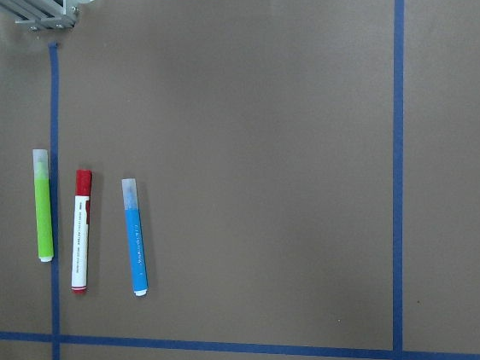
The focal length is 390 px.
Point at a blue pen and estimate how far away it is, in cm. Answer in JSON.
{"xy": [137, 261], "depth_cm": 44.6}
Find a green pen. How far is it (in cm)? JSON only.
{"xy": [38, 153], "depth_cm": 46.7}
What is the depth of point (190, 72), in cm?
45.1
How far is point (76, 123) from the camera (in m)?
0.47
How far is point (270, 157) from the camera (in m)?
0.44
